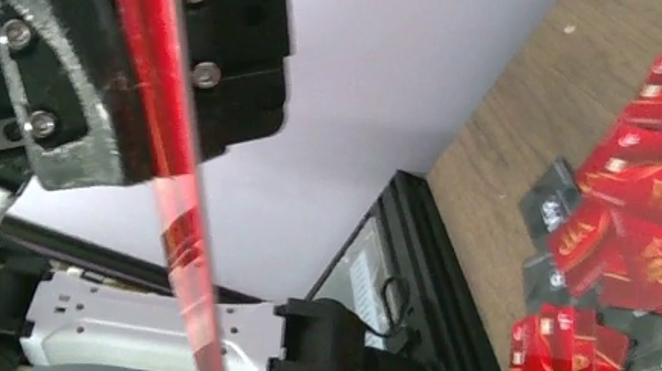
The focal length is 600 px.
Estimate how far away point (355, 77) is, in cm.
67.2
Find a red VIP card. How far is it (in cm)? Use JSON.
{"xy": [578, 245], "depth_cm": 40.3}
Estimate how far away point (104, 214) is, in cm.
78.1
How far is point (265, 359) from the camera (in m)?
0.450
